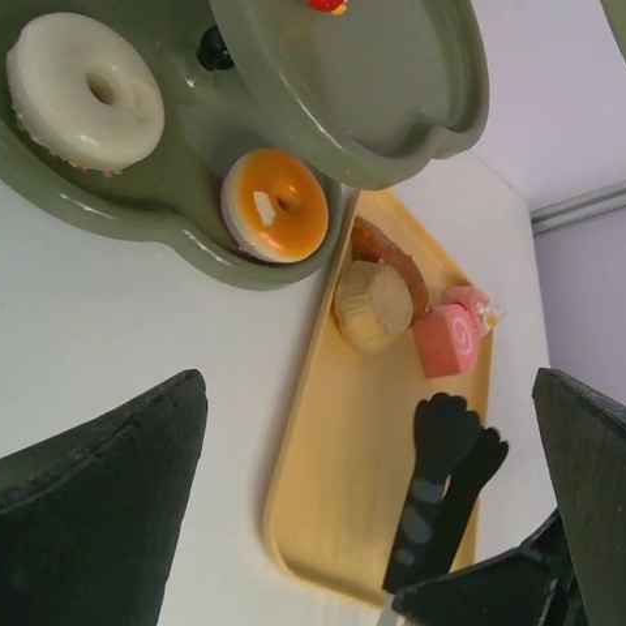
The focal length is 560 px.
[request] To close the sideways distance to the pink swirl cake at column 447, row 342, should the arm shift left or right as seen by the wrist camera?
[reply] right
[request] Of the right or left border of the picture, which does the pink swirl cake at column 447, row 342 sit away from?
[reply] left
